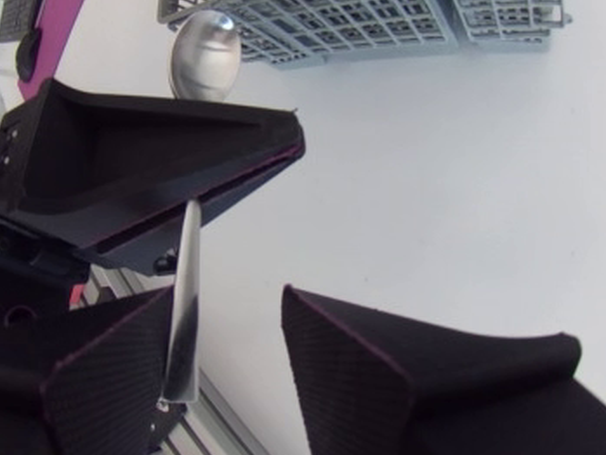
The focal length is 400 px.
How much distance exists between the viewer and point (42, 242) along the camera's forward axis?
11.4 cm

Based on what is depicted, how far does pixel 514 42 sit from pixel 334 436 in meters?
0.237

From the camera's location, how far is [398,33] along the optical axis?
0.193 meters

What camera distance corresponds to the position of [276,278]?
302 mm

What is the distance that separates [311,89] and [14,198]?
23.6 cm

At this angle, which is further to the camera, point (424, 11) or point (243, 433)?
point (243, 433)

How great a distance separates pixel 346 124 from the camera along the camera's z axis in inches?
10.58

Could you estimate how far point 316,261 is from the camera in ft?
0.929

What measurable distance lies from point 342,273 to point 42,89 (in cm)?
21.8

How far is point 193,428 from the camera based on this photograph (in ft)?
0.987

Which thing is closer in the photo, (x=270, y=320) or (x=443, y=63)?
(x=443, y=63)

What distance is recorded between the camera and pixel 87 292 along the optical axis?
0.393 meters

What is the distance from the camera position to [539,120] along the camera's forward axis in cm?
19.9

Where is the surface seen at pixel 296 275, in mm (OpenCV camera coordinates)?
(-5, 35, 293)

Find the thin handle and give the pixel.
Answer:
(181,299)

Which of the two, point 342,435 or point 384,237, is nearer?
point 342,435

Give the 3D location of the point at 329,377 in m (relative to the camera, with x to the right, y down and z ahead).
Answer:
(0.006, 0.031, 0.079)
